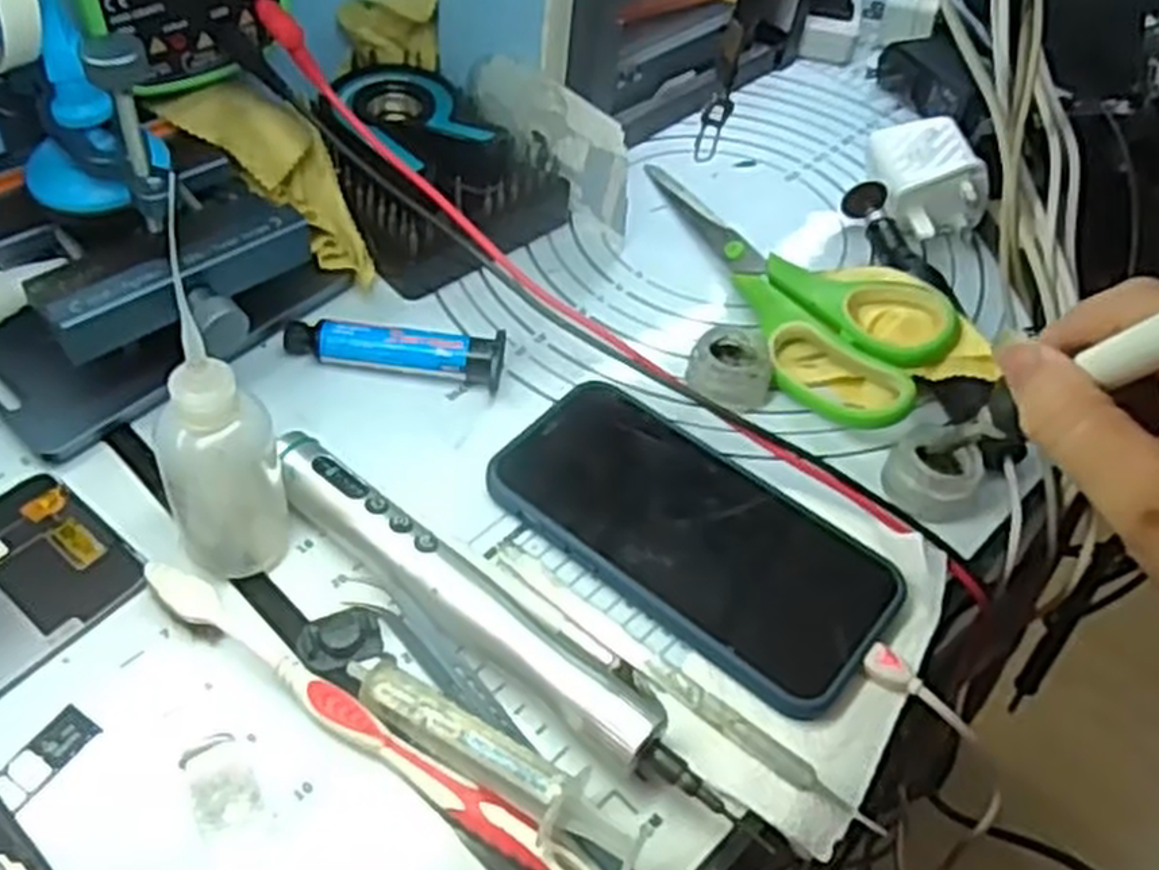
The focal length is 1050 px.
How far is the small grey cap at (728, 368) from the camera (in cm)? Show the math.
Opposite edges: (685, 371), (772, 370)
True size ~ 3.7 cm
Size in the image = sqrt((772 - 685)**2 + (371 - 370)**2) = 87 px
Depth = focal length * true size / size in the image = 1050 * 3.7 / 87 = 44.7 cm
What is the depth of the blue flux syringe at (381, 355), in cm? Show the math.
Opposite edges: (284, 348), (503, 362)
True size ~ 9.3 cm
Size in the image = sqrt((503 - 284)**2 + (362 - 348)**2) = 219 px
Depth = focal length * true size / size in the image = 1050 * 9.3 / 219 = 44.6 cm
